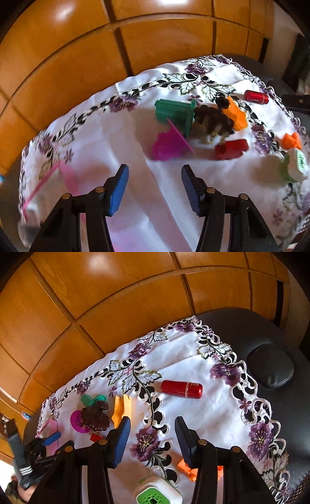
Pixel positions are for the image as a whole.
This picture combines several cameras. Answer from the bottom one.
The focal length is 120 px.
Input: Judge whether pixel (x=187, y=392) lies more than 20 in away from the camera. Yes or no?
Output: no
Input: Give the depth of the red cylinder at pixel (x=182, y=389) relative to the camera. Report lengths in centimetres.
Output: around 18.7 cm
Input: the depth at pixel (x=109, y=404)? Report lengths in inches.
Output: around 10.1 in
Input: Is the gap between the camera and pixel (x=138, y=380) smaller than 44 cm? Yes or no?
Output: yes
